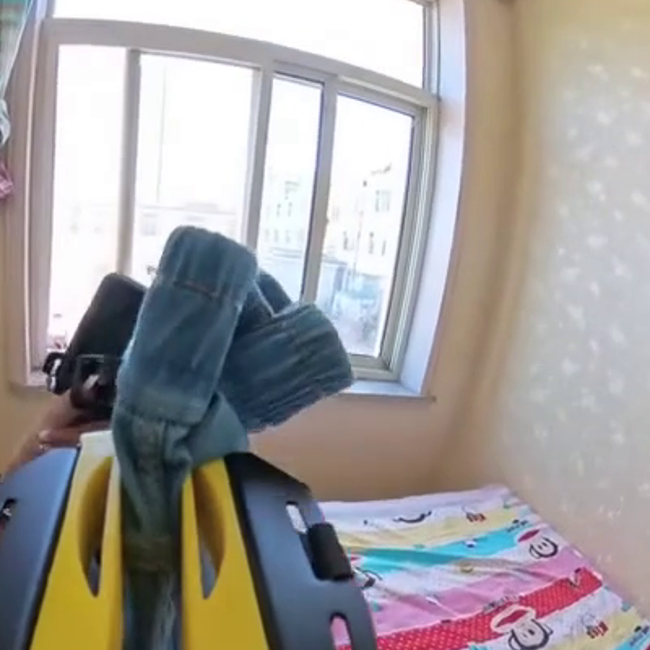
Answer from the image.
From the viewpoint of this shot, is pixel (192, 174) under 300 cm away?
Yep
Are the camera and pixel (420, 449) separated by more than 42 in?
Yep
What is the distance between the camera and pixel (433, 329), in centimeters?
Approximately 185.1 cm
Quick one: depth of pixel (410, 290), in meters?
Approximately 1.936 m
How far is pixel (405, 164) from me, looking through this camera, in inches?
Approximately 74.6 in
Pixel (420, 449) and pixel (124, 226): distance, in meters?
Approximately 1.424 m
